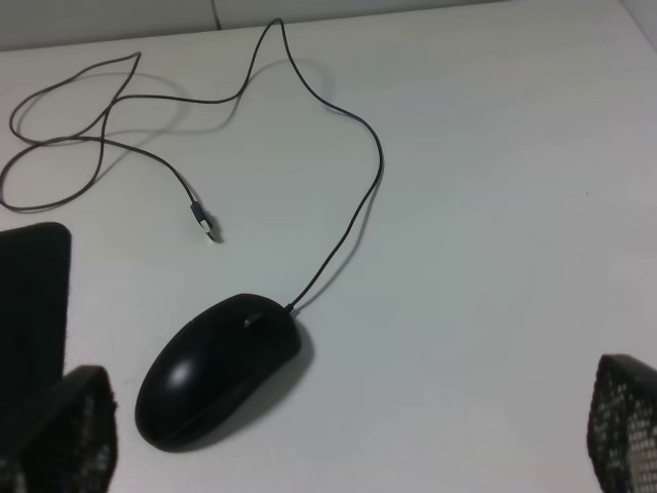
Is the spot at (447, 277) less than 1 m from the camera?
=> Yes.
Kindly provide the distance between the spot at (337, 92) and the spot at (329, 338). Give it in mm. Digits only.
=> 262
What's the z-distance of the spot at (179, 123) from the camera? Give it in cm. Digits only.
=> 56.3
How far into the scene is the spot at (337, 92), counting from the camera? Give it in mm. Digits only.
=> 582
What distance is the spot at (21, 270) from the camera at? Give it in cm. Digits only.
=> 46.0
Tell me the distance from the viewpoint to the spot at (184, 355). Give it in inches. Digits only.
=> 14.5
